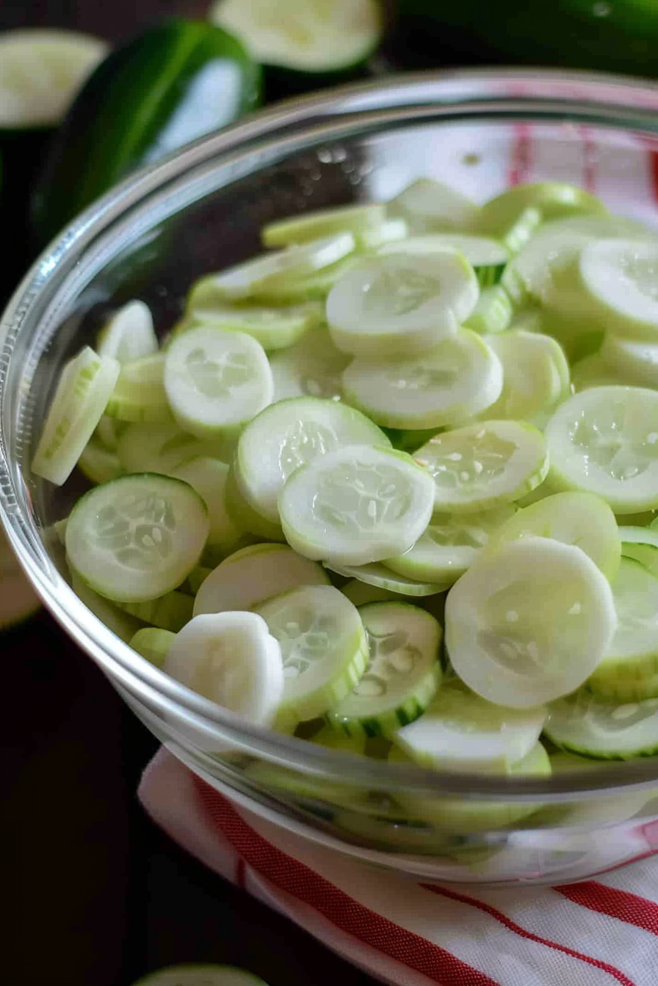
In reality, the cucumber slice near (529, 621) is 4.4 centimeters wide.
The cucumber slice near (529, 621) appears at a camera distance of 40.2 centimeters.
